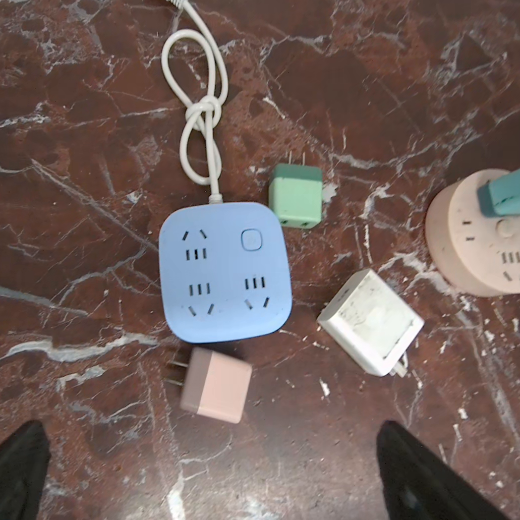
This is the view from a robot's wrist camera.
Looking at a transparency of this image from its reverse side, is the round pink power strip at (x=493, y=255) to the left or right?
Left
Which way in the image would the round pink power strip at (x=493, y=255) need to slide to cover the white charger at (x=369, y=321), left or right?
Left
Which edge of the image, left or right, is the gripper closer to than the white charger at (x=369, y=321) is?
Left
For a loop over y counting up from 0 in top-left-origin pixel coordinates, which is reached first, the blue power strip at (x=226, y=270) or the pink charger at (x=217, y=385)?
The blue power strip
